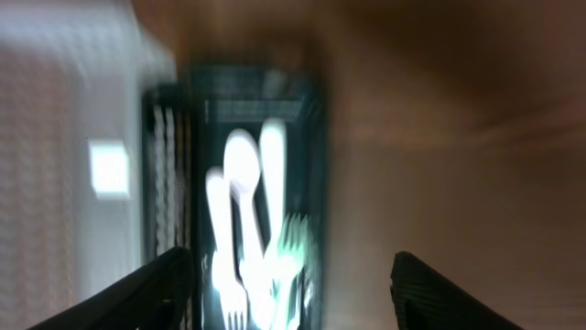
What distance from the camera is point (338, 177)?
279 millimetres

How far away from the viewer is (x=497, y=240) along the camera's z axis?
0.912 feet

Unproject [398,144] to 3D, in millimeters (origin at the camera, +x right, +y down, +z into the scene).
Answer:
(100, -18, 275)

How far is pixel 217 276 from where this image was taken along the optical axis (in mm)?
285

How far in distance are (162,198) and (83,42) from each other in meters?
0.17

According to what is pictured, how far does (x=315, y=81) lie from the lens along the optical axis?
27.3 centimetres

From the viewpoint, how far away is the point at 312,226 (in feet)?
0.92

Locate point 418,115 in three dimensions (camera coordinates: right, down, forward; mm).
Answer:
(118, -44, 272)

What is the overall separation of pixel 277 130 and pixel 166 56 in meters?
0.13

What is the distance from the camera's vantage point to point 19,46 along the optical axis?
281 millimetres

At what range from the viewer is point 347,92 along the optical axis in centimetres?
27.3

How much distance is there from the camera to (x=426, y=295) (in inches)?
2.88

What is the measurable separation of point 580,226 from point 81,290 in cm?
48.6

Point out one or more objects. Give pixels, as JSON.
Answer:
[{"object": "clear container", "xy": [74, 137]}]

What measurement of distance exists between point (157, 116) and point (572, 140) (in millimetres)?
383
